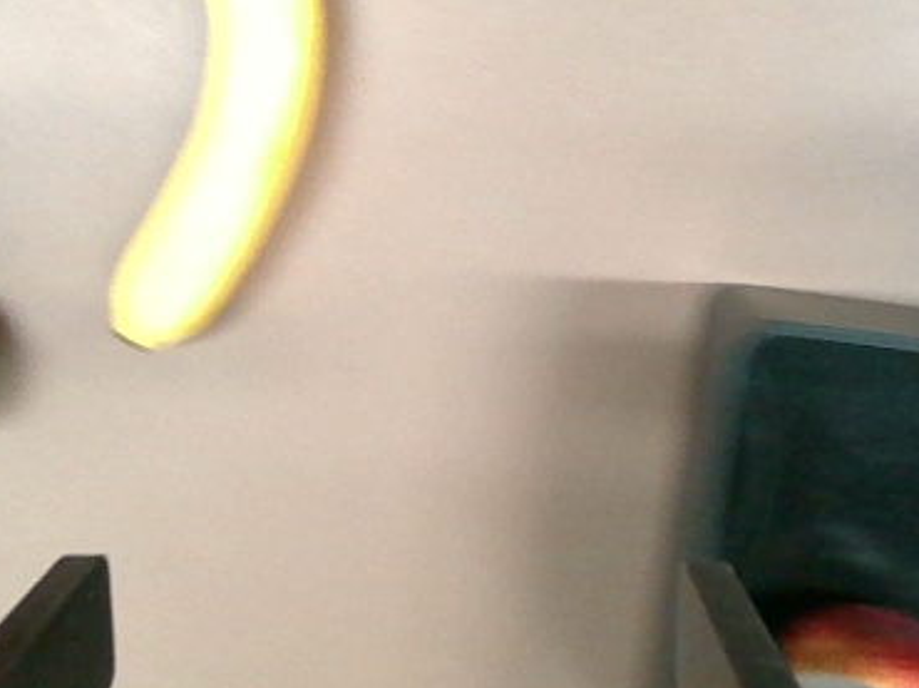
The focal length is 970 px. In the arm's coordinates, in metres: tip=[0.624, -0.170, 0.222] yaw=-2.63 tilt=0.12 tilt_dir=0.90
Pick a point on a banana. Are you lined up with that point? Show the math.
Banana: pixel (202, 234)
Where the gripper would land: (491, 326)
Gap right in the picture ≈ -0.104 m
Gap up in the picture ≈ 0.041 m
Picture right, in the arm's axes = (cos(yaw), sin(yaw)) = (cos(-2.63), sin(-2.63)) = (-0.872, -0.490)
Picture up, in the arm's axes = (-sin(yaw), cos(yaw)) = (0.490, -0.872)
Move = gap right × picture right + gap up × picture up = -0.104 × (-0.872, -0.490) + 0.041 × (0.490, -0.872) = (0.111, 0.015) m
Goal = tip + move = (0.624, -0.170) + (0.111, 0.015) = (0.735, -0.155) m
Length of the move = √(0.111² + 0.015²) = 0.112 m
Lined up (within 0.02 m)? 0.112 ≥ 0.02, so no
